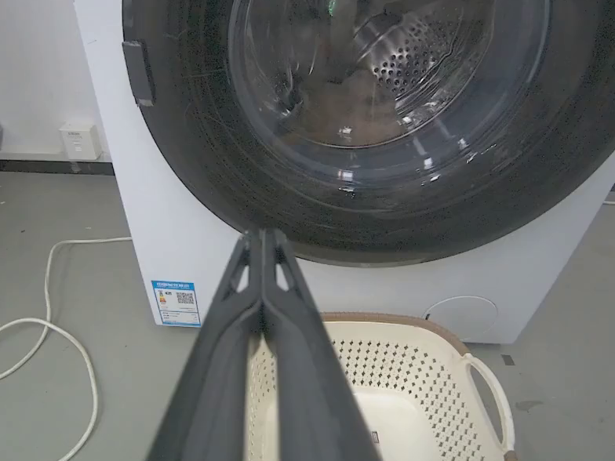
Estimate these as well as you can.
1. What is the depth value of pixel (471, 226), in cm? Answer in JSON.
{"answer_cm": 45.5}
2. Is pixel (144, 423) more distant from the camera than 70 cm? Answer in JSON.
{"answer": false}
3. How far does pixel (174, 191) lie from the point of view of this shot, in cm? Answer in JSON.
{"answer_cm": 48.2}
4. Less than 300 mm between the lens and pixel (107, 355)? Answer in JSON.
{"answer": false}
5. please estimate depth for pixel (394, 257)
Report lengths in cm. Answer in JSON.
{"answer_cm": 48.8}
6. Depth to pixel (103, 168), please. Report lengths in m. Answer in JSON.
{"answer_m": 1.091}
